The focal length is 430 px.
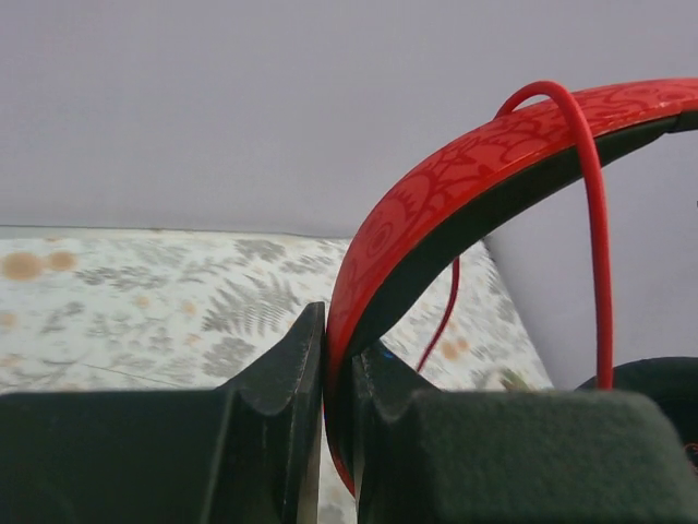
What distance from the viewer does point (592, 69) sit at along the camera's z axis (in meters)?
0.60

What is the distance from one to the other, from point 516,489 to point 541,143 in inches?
3.24

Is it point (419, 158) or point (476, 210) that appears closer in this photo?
point (476, 210)

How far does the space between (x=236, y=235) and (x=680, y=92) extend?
2.057 ft

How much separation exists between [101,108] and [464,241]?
17.87 inches

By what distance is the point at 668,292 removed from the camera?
73.8 centimetres

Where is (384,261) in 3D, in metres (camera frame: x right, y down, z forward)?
(0.010, -0.001, 0.101)

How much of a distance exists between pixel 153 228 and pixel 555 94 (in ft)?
1.99

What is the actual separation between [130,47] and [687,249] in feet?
2.83

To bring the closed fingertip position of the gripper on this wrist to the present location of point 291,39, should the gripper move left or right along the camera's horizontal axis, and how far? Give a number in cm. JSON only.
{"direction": "left", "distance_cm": 4.7}

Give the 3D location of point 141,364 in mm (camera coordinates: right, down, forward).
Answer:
(-237, 116, 505)

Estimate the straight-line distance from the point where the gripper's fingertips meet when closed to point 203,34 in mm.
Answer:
362

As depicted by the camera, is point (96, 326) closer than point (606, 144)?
No

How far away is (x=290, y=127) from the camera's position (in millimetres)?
530

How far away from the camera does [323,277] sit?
0.71m

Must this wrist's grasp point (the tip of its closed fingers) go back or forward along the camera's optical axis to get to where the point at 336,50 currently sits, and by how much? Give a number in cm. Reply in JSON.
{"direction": "forward", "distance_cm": 30.3}

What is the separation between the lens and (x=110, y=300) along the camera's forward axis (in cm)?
52.4

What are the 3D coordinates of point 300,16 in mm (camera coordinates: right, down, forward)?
(-38, -239, 407)

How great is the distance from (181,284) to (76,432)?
1.913ft

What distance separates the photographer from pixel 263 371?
0.09 m

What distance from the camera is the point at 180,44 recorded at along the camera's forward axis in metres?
0.40

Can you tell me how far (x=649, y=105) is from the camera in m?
0.09

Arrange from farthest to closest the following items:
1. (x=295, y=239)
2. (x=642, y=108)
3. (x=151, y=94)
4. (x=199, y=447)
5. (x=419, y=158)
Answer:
(x=295, y=239), (x=419, y=158), (x=151, y=94), (x=642, y=108), (x=199, y=447)

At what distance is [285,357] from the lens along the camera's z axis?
0.10 metres

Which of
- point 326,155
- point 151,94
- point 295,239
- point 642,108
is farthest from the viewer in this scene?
point 295,239

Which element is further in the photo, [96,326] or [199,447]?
[96,326]

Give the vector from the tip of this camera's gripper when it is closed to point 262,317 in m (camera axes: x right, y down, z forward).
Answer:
(-0.111, 0.056, 0.467)
